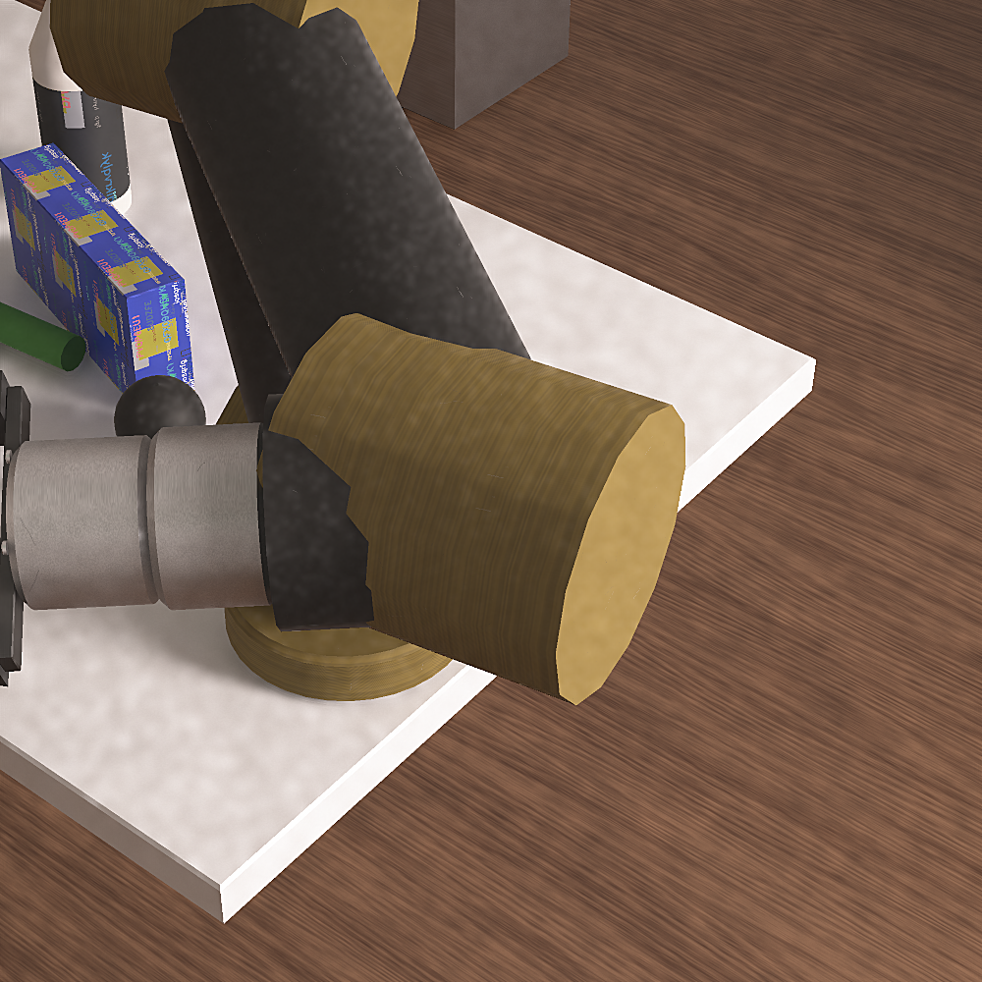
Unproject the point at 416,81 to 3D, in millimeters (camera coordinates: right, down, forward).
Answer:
(-106, -586, 3093)

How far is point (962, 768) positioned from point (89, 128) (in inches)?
45.27

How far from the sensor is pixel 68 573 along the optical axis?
2.423ft

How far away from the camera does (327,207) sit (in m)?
0.798

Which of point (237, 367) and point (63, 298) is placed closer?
point (237, 367)

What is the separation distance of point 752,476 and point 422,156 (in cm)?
172.0

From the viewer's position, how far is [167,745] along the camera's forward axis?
117.4 cm

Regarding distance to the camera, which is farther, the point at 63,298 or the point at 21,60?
the point at 21,60

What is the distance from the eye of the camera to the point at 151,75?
2.951ft

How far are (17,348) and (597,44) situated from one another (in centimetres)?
201.5

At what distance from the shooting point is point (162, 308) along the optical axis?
135.1cm

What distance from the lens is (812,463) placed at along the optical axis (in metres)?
2.548

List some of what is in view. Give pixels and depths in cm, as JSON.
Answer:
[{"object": "box", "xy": [95, 270], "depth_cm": 136.1}]

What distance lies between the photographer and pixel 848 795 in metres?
2.155

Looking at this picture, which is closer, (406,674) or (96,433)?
(406,674)

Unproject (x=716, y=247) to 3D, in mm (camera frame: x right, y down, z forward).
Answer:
(301, -325, 2884)

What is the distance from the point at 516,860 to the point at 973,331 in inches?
41.39

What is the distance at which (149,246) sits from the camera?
1.373 meters
